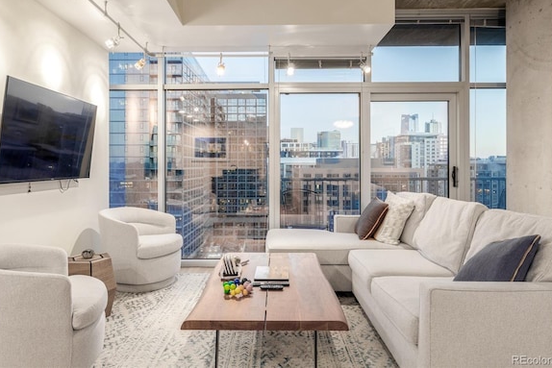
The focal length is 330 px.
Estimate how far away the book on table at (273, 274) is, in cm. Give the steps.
Edge pixels: (254, 273), (289, 274)
Actual size across the view ≈ 24.2 cm
Size in pixels = √((289 − 254)² + (274 − 273)²) = 35 px
Depth = focal length × actual size / size in pixels = 330 × 24.2 / 35 = 228.2 cm
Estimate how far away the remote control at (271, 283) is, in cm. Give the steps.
Edge pixels: (253, 283), (289, 284)
Actual size across the view ≈ 24.1 cm
Size in pixels = √((289 − 253)² + (284 − 283)²) = 36 px
Depth = focal length × actual size / size in pixels = 330 × 24.1 / 36 = 220.9 cm
